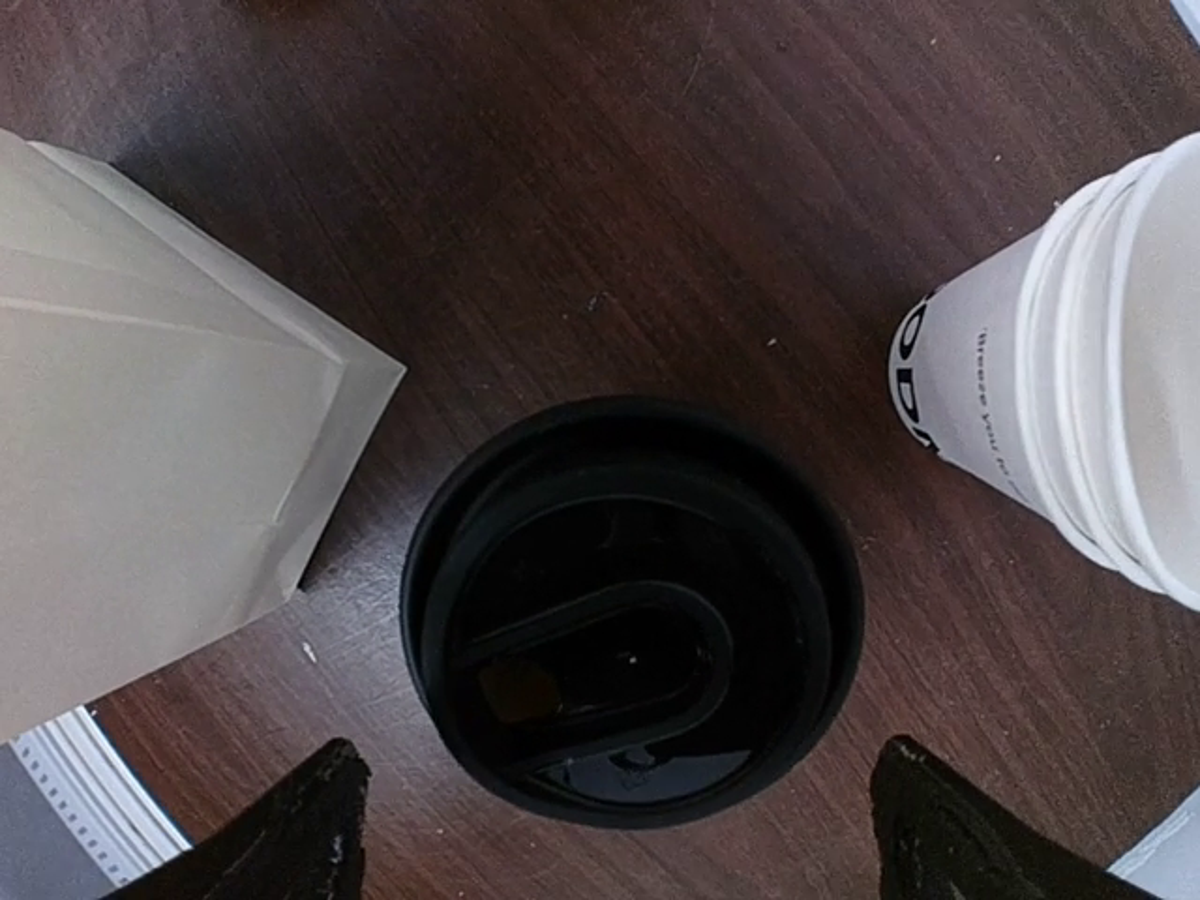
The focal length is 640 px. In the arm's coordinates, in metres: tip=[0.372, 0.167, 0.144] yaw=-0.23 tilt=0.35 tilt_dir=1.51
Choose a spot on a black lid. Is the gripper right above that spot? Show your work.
Black lid: pixel (630, 604)
Where the gripper would land: (623, 755)
Gap right in the image ≈ 0.002 m
Gap up in the image ≈ 0.028 m
Image right, in the arm's axes = (cos(yaw), sin(yaw)) = (cos(-0.23), sin(-0.23)) = (0.974, -0.228)
Image up, in the arm's axes = (-sin(yaw), cos(yaw)) = (0.228, 0.974)
Move = gap right × image right + gap up × image up = 0.002 × (0.974, -0.228) + 0.028 × (0.228, 0.974) = (0.008, 0.027) m
Goal = tip + move = (0.372, 0.167) + (0.008, 0.027) = (0.380, 0.194) m
Distance to move = √(0.008² + 0.027²) = 0.028 m
Lined up (within 0.02 m)? 0.028 ≥ 0.02, so no
